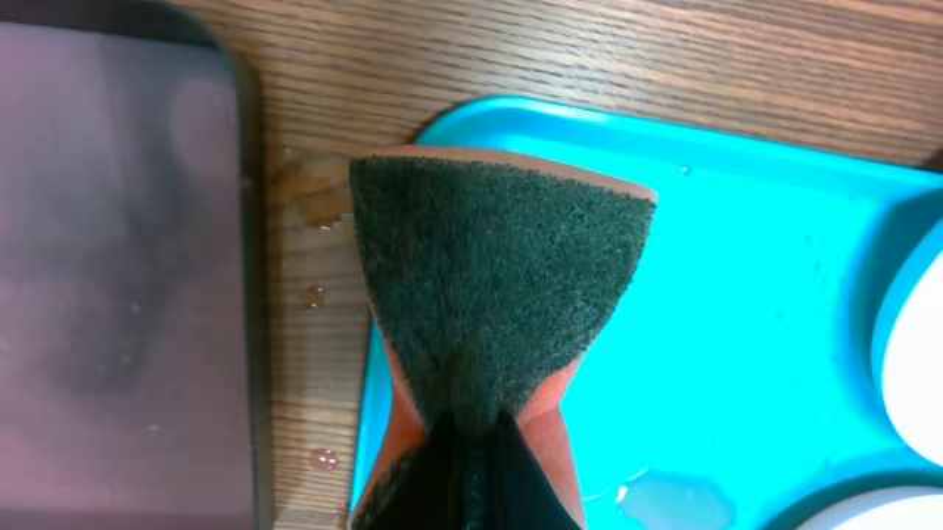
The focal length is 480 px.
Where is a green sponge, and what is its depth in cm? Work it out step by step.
Position in the image: (498, 243)
Endpoints: (478, 434), (504, 166)
Apparent size = sqrt((504 - 478)^2 + (434 - 166)^2) = 269 px
True size ≈ 4.9 cm
Depth = focal length * true size / apparent size = 480 * 4.9 / 269 = 8.7 cm
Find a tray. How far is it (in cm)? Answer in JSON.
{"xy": [728, 424], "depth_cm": 25.5}
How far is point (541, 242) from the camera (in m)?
0.088
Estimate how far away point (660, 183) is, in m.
0.214
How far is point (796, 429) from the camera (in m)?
0.259
